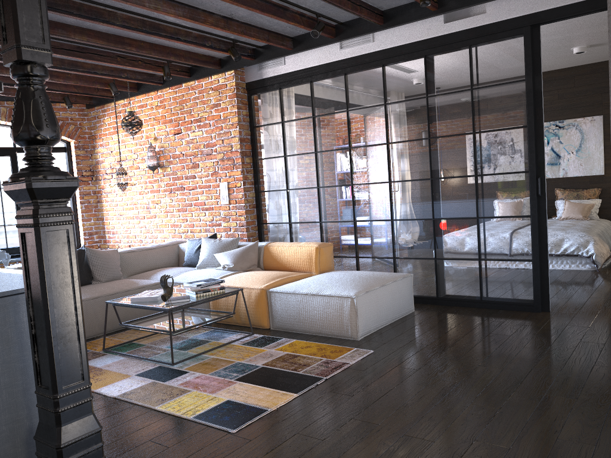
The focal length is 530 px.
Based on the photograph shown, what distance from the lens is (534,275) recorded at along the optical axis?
4.45m

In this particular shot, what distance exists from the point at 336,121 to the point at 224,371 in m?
2.97

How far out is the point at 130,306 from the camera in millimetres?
4011

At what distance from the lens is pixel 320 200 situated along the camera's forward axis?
18.7 feet

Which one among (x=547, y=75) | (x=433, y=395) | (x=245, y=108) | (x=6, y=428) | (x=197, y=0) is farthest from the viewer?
(x=547, y=75)

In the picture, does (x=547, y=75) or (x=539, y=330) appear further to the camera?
(x=547, y=75)

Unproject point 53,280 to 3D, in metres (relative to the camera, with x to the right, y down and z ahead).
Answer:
(-0.92, 0.18, 1.94)

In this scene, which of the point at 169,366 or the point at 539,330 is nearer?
the point at 169,366

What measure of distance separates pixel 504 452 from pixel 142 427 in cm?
176

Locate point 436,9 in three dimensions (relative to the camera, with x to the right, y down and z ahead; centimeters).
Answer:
(110, -188, 446)

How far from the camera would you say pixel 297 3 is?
4442mm

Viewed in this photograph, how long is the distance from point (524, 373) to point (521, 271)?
160 cm

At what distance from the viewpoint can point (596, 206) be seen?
7657 mm

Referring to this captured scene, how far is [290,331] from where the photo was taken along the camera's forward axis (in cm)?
441

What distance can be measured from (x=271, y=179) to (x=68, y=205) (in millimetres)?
40379

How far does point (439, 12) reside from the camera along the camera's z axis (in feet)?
14.6

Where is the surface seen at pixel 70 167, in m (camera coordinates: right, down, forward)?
(-3.46, -0.96, 7.78)

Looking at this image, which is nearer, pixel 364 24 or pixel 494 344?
pixel 494 344

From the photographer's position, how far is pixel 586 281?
5.59 meters

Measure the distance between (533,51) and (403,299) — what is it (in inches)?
91.0

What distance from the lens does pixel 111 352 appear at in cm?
408

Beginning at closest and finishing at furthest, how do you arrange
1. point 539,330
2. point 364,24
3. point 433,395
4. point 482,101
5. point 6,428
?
point 6,428 → point 433,395 → point 539,330 → point 482,101 → point 364,24

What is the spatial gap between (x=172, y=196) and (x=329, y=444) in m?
4.96
